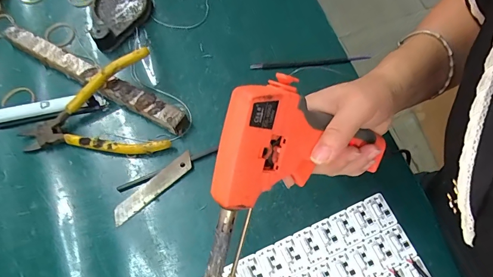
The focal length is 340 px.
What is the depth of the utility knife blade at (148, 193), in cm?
34.2
